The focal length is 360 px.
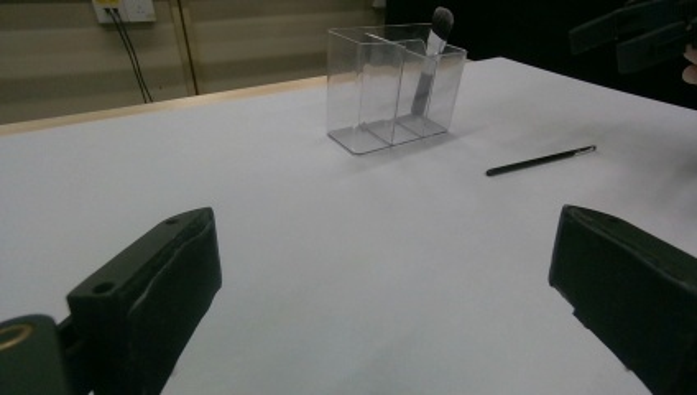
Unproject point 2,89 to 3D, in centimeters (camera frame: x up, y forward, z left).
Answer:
(32.7, 107.3, 104.6)

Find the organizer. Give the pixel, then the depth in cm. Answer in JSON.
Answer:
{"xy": [395, 81], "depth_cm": 31.2}

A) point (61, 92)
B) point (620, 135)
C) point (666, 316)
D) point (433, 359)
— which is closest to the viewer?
point (666, 316)

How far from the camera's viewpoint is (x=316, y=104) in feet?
1.433

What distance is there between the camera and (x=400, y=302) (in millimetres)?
201

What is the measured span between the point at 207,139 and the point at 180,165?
0.171 ft

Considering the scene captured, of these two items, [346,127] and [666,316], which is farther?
[346,127]

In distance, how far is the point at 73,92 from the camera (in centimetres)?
117.8

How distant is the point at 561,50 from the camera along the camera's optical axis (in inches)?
40.51

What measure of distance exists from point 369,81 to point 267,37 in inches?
54.57

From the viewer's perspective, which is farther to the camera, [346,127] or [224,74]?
[224,74]

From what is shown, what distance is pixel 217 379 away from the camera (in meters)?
0.160

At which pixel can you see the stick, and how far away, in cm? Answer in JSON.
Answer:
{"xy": [538, 162], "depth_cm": 34.0}

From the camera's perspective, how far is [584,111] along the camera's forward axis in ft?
1.532

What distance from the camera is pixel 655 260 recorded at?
67 millimetres

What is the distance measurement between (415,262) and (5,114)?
1.444 metres

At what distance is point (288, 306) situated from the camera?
194 millimetres

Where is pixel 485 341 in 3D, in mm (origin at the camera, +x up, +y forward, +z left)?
(-74, 183, -70)

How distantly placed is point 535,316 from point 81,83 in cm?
146.9
